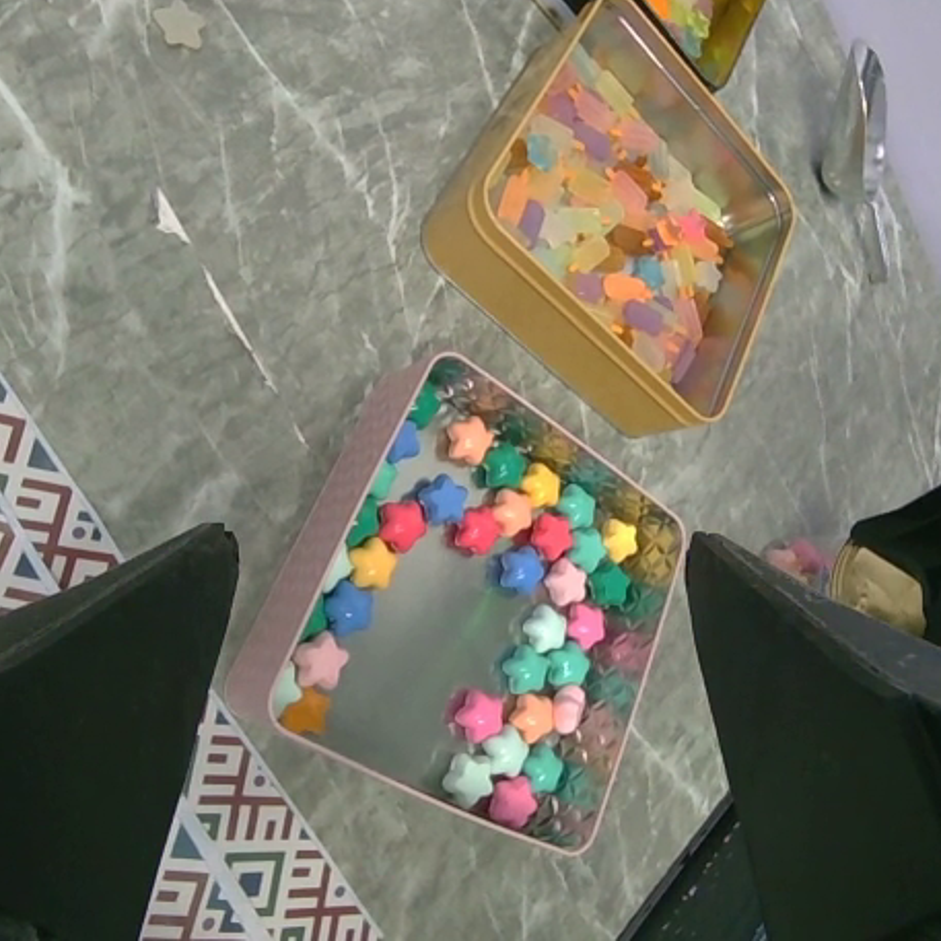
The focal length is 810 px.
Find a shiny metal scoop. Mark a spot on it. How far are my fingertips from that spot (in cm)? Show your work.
Where the fingertips would meet: pixel (459, 548), depth: about 14.9 cm
Shiny metal scoop: pixel (857, 128), depth: about 59.8 cm
Forward = object depth - fingertip depth = 59.8 - 14.9 = 44.9 cm
Right of the fingertips: about 28.0 cm
Down from the fingertips: about -25.9 cm
Total distance = sqrt(forward^2 + right^2 + down^2) = sqrt(44.9^2 + 28.0^2 + (-25.9)^2) = 58.9 cm
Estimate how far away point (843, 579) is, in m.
0.462
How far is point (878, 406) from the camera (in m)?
0.630
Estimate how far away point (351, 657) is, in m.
0.358
